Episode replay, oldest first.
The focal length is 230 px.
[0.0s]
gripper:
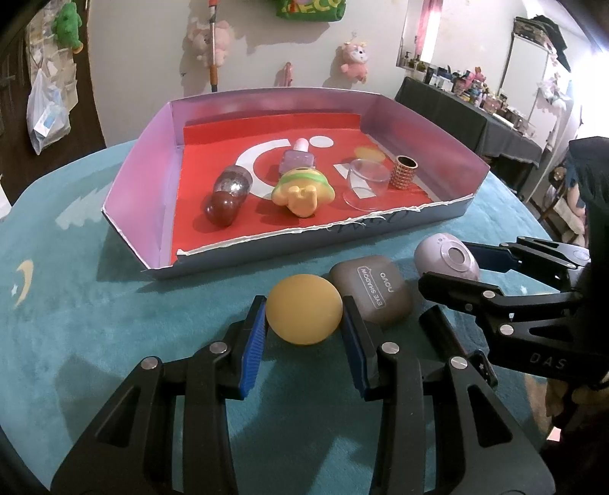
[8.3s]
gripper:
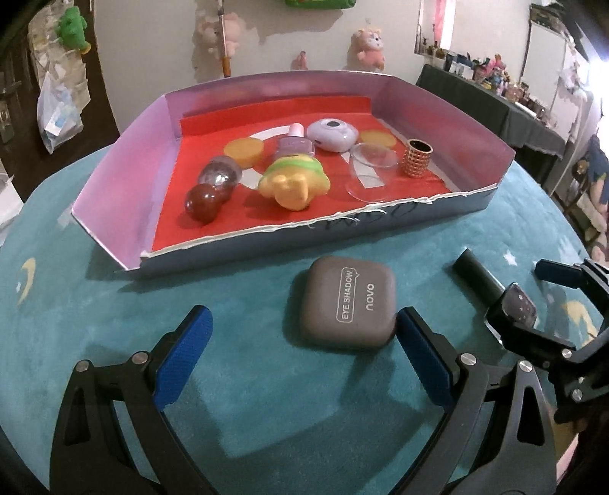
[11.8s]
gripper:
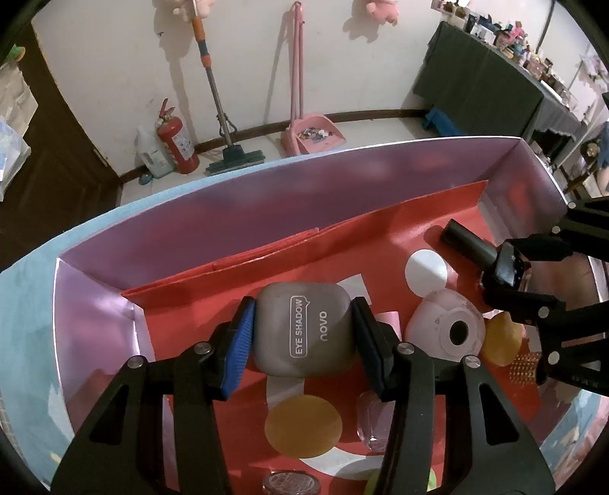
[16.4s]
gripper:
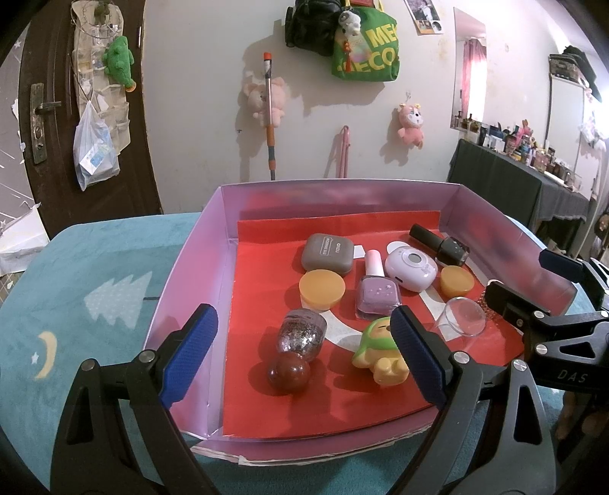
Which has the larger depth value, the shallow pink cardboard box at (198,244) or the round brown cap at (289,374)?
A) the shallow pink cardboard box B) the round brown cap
A
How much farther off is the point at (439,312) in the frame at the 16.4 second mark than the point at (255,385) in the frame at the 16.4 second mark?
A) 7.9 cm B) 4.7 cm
B
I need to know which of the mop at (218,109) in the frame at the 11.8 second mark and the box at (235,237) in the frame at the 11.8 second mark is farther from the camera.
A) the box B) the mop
B
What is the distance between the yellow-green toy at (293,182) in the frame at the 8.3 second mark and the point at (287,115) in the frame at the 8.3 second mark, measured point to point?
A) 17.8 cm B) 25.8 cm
A
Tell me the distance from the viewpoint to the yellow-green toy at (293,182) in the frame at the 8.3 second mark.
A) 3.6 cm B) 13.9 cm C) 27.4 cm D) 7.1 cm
B
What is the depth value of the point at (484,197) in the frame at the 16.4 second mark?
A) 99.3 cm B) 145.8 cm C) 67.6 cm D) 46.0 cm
A
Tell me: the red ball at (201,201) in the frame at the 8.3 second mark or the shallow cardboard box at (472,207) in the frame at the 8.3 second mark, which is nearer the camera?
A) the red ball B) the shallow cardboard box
A
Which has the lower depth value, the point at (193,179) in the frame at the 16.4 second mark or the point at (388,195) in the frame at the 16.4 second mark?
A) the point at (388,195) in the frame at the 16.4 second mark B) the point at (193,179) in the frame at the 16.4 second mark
A
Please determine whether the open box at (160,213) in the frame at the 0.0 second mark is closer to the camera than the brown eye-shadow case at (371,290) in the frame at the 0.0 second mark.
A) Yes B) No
B
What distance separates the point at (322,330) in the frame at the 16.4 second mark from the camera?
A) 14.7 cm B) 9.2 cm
A
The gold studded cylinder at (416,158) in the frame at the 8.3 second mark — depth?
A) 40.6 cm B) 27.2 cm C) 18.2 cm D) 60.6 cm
C
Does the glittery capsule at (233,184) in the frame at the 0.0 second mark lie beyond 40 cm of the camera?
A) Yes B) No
B
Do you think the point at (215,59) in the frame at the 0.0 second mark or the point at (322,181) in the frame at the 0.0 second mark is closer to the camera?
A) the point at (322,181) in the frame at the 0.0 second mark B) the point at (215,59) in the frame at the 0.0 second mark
A
